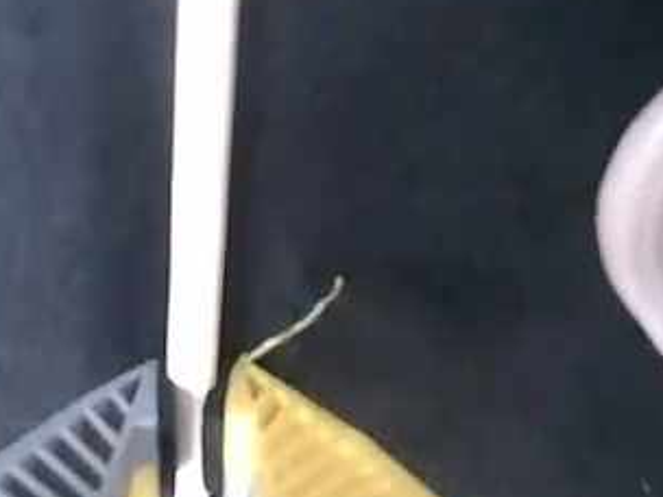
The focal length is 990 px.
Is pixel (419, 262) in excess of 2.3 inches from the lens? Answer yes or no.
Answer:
Yes
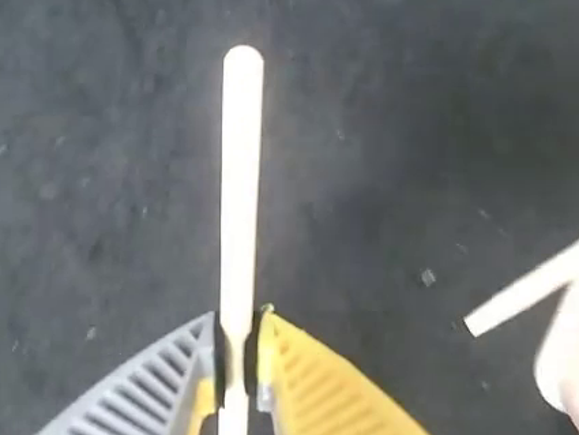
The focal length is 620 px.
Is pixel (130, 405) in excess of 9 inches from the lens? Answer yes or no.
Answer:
No
